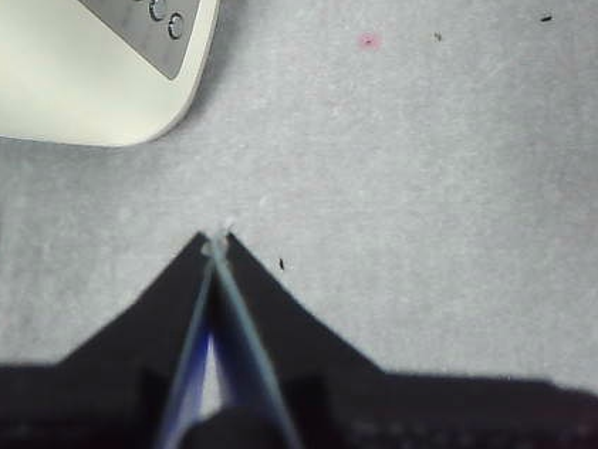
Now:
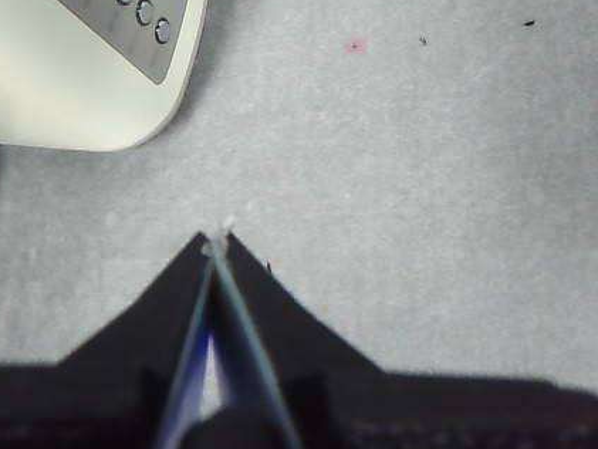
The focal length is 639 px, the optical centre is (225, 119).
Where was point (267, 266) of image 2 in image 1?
[277, 263]
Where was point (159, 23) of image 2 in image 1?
[173, 18]
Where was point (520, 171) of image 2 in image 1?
[536, 168]
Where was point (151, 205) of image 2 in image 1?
[163, 200]
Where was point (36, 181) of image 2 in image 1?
[49, 176]
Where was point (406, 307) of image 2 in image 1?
[420, 304]
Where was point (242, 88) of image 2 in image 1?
[255, 84]
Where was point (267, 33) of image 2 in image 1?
[280, 29]
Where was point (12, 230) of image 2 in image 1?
[25, 225]
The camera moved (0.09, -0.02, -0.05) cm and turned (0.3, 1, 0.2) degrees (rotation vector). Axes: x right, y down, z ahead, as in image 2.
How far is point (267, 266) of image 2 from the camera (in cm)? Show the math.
In image 1: (277, 263)
Lens distortion: small
Corrected for the turn = (277, 263) rotated by (-0.3, -1, -0.2) degrees = (266, 266)
Parallax in x = 266 - 267 = -1 px, too small to triangulate
Estimated depth ≈ 33.4 cm
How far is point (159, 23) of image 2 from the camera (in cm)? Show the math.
In image 1: (173, 18)
Lens distortion: small
Corrected for the turn = (173, 18) rotated by (-0.3, -1, -0.2) degrees = (161, 21)
Parallax in x = 161 - 159 = 2 px, too small to triangulate
Estimated depth ≈ 32.5 cm
